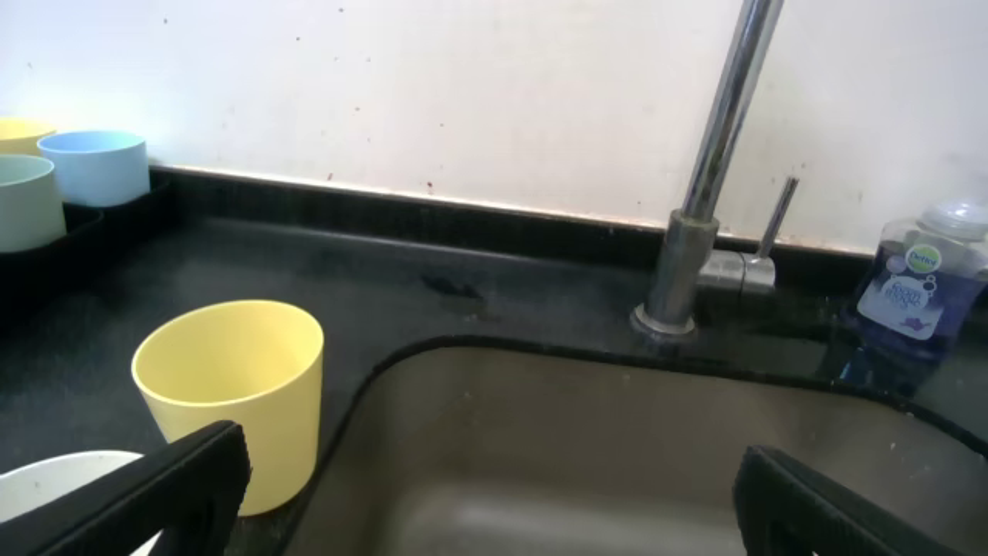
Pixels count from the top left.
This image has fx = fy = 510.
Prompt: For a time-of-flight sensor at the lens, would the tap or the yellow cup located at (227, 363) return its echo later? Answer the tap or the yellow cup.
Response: The tap.

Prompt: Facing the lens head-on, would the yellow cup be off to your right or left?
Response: Right.

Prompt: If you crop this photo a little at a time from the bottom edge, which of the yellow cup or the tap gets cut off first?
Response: The yellow cup.

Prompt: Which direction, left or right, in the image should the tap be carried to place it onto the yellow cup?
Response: Left.

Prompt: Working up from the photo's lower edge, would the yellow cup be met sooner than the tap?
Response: Yes.

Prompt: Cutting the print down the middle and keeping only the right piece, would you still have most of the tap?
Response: Yes.

